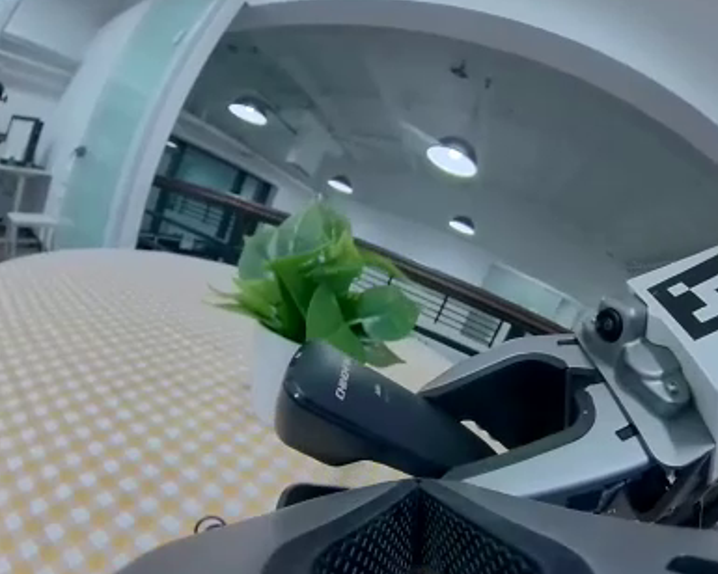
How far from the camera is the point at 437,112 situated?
3.66m

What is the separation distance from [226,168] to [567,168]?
18.941 ft

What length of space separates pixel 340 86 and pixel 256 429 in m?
4.87

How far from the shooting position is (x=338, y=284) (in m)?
0.23

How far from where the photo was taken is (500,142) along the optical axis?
355.5 centimetres

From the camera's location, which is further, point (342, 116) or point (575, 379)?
point (342, 116)

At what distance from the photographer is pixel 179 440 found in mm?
192

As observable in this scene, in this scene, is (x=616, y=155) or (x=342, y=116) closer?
(x=616, y=155)

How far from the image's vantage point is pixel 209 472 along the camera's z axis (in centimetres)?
17.3

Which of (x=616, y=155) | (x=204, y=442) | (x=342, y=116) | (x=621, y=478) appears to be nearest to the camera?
(x=621, y=478)

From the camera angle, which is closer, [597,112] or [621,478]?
[621,478]

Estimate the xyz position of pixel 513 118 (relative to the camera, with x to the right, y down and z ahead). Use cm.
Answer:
(180.9, -219.7, 301.1)

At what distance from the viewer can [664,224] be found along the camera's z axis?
8.869ft

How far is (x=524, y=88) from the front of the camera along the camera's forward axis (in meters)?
2.48

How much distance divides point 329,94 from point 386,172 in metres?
1.87

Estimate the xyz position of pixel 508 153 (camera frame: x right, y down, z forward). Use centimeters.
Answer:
(209.6, -205.7, 369.1)

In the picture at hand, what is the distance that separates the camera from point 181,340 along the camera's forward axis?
1.155ft

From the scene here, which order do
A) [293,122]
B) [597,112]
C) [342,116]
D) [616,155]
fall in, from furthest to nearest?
[342,116]
[293,122]
[616,155]
[597,112]

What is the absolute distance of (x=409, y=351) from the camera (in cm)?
67.2

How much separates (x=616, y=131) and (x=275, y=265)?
12.551 ft

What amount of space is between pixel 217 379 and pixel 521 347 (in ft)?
1.00

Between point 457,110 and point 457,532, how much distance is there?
4343 mm

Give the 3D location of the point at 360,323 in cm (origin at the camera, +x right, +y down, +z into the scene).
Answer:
(0.1, 3.1, 24.5)
